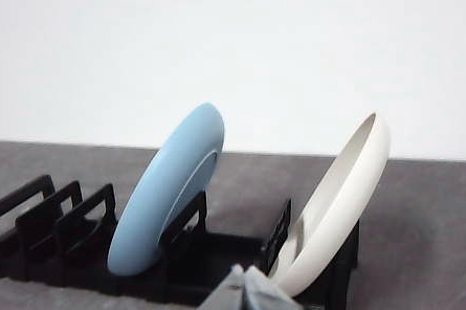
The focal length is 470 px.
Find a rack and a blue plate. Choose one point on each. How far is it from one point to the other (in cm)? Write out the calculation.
Rack: at (38, 229), depth ≈ 53.8 cm
Blue plate: at (164, 193), depth ≈ 40.4 cm
Offset across the image ≈ 17.2 cm
Depth offset = 53.8 − 40.4 = 13.4 cm
Straight-line distance = √(offset across the image² + depth offset²) = √(17.2² + 13.4²) = 21.8 cm
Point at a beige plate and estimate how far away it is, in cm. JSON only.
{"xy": [341, 203], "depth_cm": 35.3}
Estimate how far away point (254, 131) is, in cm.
83.7
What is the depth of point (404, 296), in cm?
46.6
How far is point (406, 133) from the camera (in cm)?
76.4
